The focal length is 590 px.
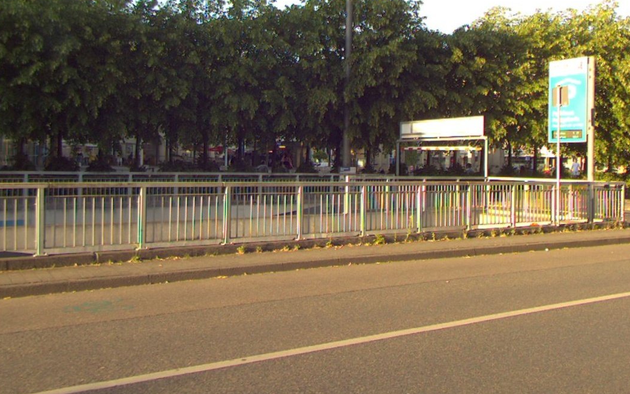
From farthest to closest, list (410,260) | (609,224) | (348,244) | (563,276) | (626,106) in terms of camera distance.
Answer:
(626,106) → (609,224) → (348,244) → (410,260) → (563,276)

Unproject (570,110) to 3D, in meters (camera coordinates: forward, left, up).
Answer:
(15.13, -6.30, 2.08)

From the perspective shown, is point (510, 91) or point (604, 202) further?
point (510, 91)

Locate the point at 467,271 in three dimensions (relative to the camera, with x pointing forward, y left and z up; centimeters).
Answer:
(860, -212, -98)

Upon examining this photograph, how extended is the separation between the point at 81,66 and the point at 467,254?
13.6 m

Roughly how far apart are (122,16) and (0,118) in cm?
494

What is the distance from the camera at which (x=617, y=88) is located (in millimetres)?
25595

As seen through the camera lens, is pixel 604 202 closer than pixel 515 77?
Yes

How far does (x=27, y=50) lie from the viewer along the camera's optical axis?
682 inches

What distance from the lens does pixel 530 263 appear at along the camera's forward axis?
30.7 ft

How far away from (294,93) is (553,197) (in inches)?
402

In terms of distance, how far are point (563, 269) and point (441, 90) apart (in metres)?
14.2

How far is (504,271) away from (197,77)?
56.8 feet

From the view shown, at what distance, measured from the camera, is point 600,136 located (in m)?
25.6

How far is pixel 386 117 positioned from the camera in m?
22.4

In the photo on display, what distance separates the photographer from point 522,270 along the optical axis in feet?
28.6

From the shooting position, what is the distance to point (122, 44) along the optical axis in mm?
19315

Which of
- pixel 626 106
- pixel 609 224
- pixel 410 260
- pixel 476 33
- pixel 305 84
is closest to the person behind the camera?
pixel 410 260

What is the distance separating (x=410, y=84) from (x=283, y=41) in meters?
5.19

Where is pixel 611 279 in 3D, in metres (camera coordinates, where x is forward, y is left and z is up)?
(8.07, -3.81, -1.01)

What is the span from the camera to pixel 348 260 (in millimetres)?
9198

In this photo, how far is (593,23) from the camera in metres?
26.0

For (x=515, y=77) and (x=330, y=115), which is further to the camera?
(x=515, y=77)
